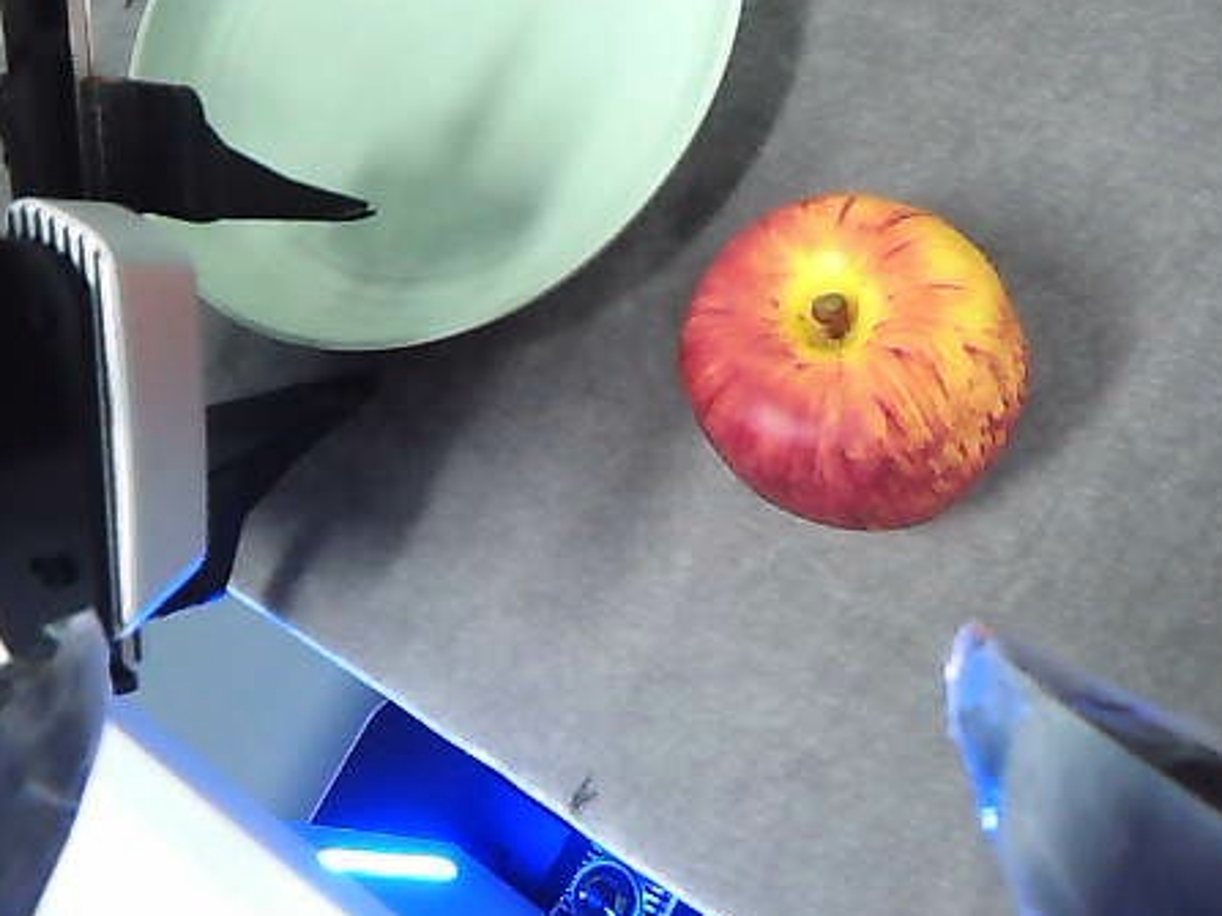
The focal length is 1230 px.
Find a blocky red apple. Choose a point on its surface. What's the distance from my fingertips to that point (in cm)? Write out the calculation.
Where the fingertips would meet: pixel (537, 660), depth ≈ 13.4 cm
Blocky red apple: pixel (851, 356), depth ≈ 24.9 cm
Ahead = object depth − fingertip depth = 24.9 − 13.4 = 11.5 cm
Right of the fingertips ≈ 6.3 cm
Down from the fingertips ≈ -3.9 cm
Distance = √(ahead² + right² + down²) = √(11.5² + 6.3² + (-3.9)²) = 13.7 cm
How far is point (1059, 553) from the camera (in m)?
0.284
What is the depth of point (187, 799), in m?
0.355
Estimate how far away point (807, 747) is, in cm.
29.3
